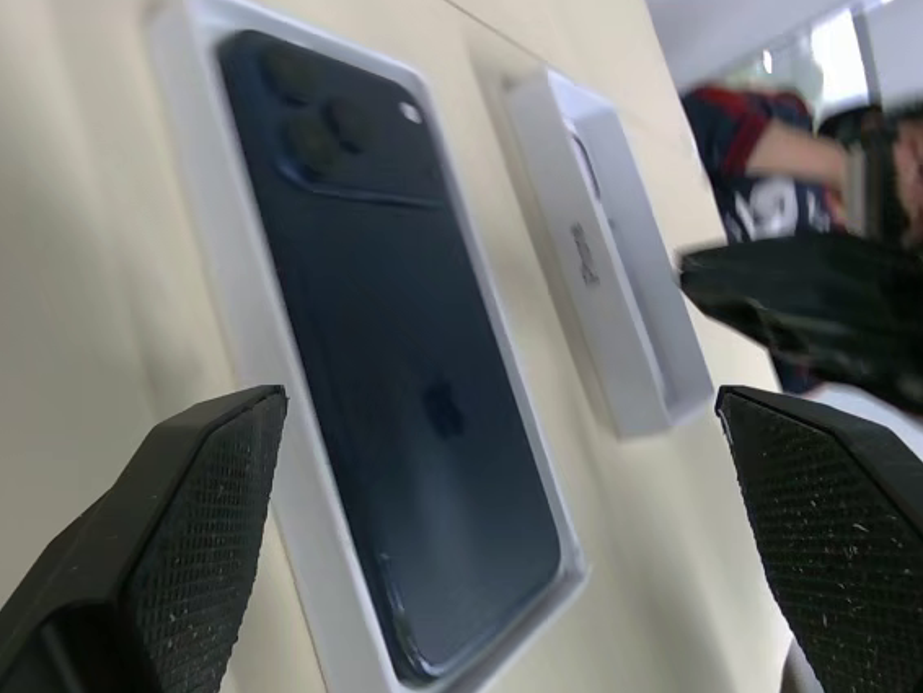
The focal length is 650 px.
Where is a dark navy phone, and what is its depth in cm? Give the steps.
Location: (446, 503)
Edge pixels: (302, 49), (489, 643)
Size in pixels = sqrt((489 - 302)**2 + (643 - 49)**2) = 623 px
Real size ~ 15.9 cm
Depth = focal length * real size / size in pixels = 650 * 15.9 / 623 = 16.6 cm
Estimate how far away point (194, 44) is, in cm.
14.1
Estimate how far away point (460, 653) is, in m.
0.148
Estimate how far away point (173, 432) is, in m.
0.075
